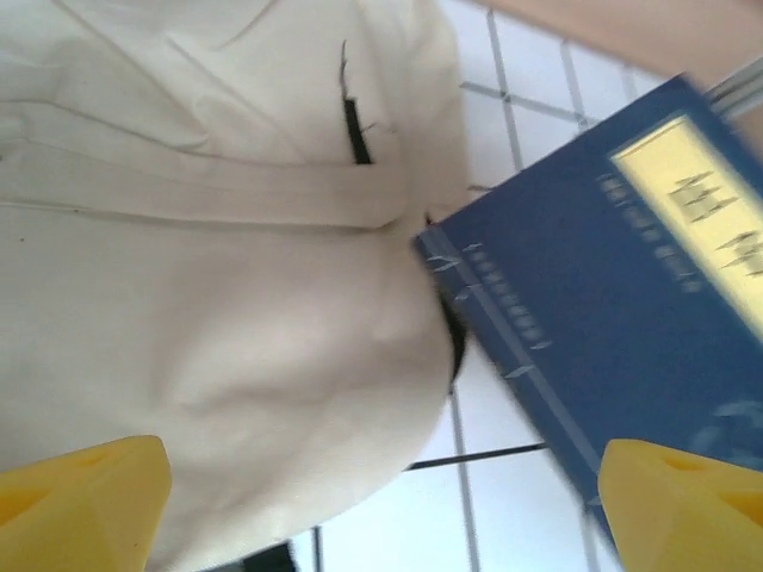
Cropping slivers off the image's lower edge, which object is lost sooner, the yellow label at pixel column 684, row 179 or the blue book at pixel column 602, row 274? The blue book
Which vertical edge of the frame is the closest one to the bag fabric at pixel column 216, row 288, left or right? Left
